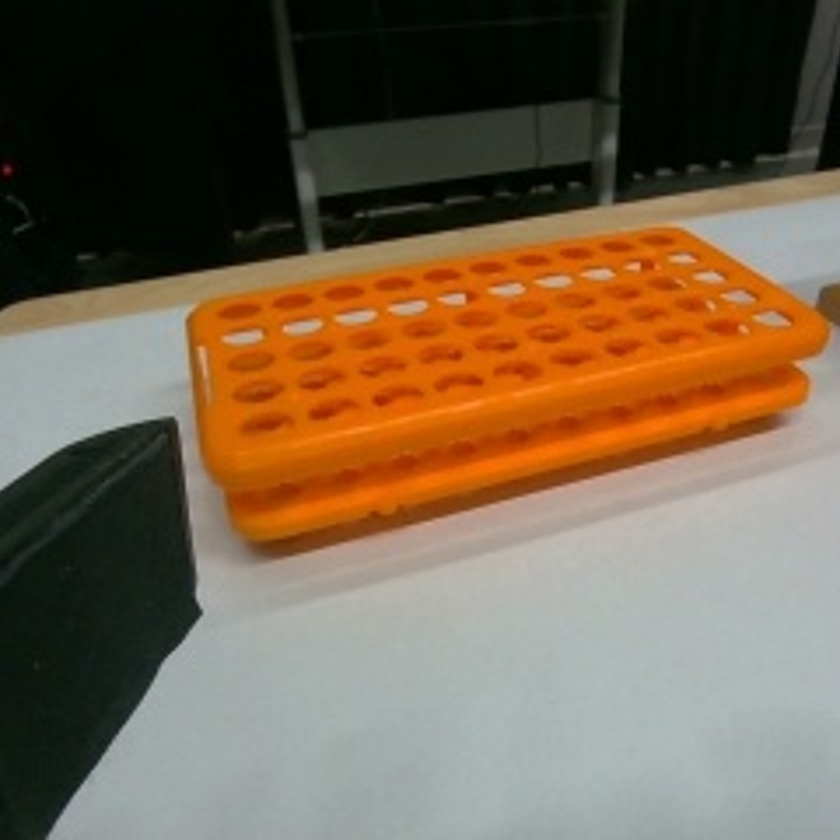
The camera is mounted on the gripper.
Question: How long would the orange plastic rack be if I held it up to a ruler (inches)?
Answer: Roughly 9.5 inches

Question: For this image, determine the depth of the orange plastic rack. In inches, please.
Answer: Roughly 10.8 inches

